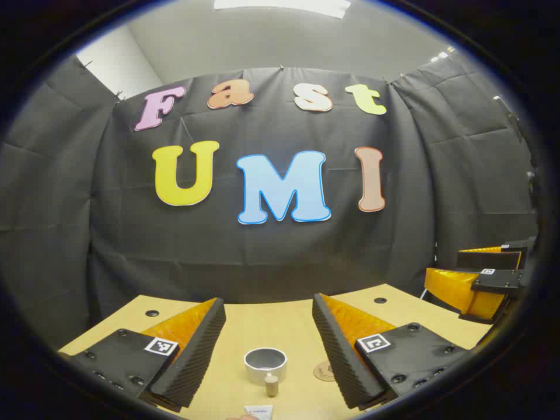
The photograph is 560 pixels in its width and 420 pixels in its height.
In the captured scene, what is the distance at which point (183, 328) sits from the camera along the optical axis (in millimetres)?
77

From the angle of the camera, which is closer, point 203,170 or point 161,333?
point 161,333

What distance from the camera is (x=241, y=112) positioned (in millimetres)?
651

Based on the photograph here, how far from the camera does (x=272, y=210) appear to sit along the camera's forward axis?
64.2cm

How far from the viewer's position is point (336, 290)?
66.0 cm

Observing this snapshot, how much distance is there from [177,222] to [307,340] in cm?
62.1

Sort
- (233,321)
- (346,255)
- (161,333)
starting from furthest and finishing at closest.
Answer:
(346,255)
(233,321)
(161,333)

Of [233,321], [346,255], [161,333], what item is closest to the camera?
[161,333]

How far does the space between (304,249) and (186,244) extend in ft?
1.408

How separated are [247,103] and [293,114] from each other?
0.198 m

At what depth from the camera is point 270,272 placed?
0.637 meters

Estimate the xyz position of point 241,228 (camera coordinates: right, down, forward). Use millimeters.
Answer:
(-132, 75, 636)

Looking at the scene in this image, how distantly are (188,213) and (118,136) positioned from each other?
2.056ft

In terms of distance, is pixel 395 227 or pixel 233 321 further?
pixel 395 227

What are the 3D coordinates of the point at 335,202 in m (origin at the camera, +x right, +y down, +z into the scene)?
(0.204, -0.034, 0.668)

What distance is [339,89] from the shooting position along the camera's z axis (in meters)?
0.706

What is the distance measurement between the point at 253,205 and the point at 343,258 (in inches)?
15.95

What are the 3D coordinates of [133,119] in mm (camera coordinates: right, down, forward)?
(-703, -521, 599)

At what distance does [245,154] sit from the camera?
2.125ft

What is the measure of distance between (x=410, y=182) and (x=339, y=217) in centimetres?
38.8

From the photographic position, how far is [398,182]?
68.8cm

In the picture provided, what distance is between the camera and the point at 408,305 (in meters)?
0.471

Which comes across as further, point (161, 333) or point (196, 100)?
point (196, 100)
